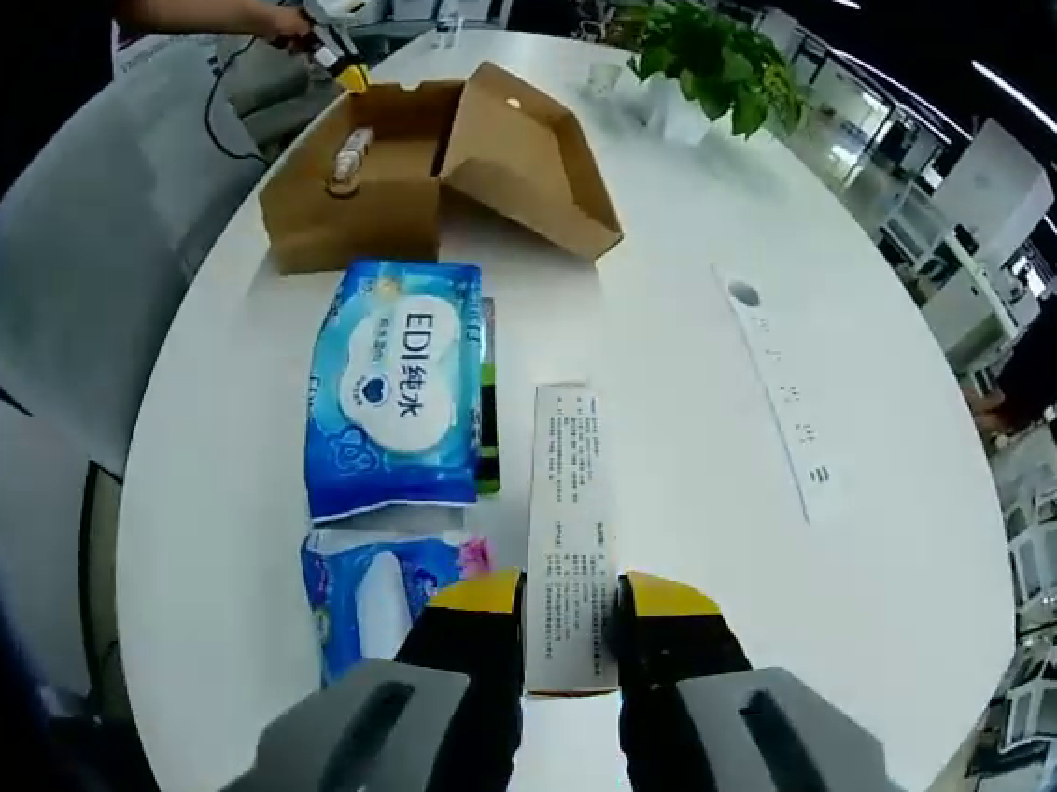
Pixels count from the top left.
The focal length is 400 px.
1. Before I do anything, I need to know how wide the box at (570,538) is. [centimetres]
2.6 cm.
2. So how far is the blue wipes pack at (396,361) from the box at (570,538)? [centimetres]
16.6 cm.
3. depth of the blue wipes pack at (396,361)
[centimetres]
22.6 cm.
